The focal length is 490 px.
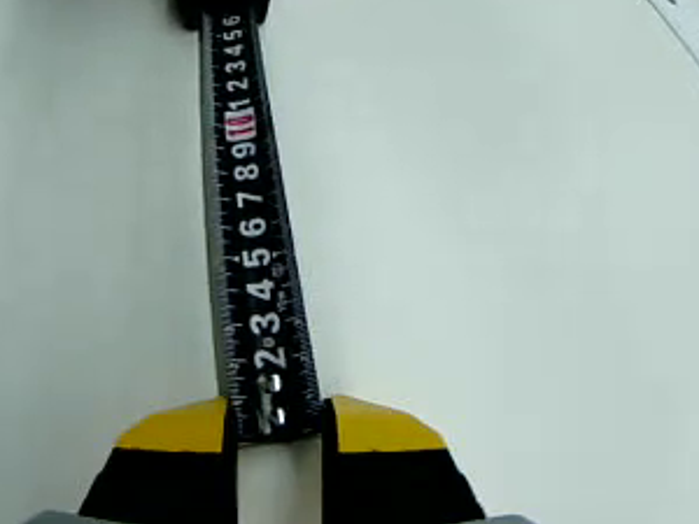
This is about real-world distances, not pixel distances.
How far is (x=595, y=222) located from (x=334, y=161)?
103 mm

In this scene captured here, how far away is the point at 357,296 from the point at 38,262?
0.348 ft

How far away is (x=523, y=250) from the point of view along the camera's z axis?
165mm

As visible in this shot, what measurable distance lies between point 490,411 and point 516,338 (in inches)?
0.98

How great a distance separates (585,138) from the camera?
0.19 m

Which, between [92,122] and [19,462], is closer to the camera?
[19,462]

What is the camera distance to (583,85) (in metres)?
0.21

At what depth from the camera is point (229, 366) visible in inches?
4.78

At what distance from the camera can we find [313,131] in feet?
0.58

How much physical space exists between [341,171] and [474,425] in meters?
0.10

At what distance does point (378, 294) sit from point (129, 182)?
0.09m

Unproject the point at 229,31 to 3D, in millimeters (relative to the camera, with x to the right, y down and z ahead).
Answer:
(-46, -89, 172)

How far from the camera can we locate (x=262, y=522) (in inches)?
4.78

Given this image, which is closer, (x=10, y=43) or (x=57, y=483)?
(x=57, y=483)

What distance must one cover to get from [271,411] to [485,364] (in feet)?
0.22

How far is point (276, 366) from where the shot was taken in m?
0.12

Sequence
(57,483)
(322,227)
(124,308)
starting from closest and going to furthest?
(57,483) → (124,308) → (322,227)

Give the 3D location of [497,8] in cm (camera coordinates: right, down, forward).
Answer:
(8.0, -12.7, 22.3)

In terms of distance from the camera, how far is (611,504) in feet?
0.43

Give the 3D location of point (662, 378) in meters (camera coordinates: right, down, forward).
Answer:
(0.113, 0.047, 0.150)

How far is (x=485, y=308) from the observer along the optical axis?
0.15 metres

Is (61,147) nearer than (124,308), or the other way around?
(124,308)

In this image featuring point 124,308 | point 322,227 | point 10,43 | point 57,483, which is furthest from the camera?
point 10,43
